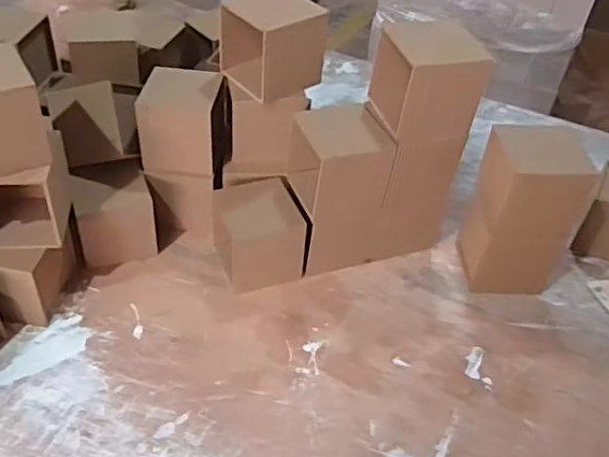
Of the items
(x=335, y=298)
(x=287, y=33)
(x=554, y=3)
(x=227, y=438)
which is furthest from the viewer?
(x=554, y=3)

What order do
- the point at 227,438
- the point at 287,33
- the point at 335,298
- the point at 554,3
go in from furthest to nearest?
the point at 554,3 > the point at 335,298 > the point at 287,33 > the point at 227,438

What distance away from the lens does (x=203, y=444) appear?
2.351ft

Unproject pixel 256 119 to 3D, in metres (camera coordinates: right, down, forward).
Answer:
(-0.071, -0.156, 0.882)

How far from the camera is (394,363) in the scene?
824 mm

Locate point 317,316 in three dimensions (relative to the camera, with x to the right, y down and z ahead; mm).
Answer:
(17, 125, 865)

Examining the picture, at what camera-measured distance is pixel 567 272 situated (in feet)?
3.180

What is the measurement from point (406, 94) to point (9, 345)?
2.012ft

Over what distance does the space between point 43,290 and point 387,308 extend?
47.6cm

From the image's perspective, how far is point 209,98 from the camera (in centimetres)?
86.7

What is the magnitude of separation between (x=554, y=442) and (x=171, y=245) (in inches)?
23.20

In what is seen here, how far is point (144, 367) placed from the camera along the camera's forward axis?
2.571 feet

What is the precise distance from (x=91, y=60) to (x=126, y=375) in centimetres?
53.7

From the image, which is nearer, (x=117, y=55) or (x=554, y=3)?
(x=117, y=55)

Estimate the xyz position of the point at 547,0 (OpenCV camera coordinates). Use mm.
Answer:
(727, -685, 1909)

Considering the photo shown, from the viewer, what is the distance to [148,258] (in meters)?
0.920

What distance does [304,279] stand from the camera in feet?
3.010

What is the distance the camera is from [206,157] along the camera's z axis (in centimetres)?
87.8

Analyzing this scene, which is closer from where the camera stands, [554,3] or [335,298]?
[335,298]

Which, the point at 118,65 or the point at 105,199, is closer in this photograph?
the point at 105,199

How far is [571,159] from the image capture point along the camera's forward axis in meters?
0.820

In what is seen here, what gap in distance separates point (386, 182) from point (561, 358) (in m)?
0.332

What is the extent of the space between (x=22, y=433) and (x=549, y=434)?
24.80 inches
